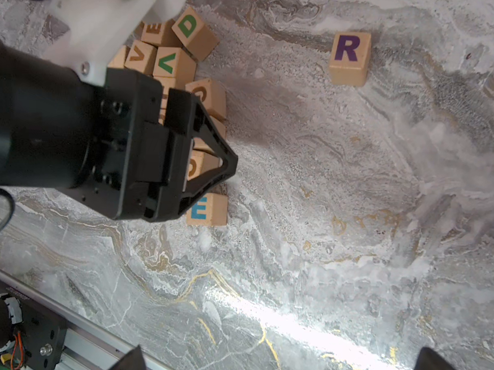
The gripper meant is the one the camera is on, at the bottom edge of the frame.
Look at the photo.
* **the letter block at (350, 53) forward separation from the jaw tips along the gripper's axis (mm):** 193
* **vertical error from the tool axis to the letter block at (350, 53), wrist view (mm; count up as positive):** 94
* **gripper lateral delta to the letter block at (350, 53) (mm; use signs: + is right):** 59
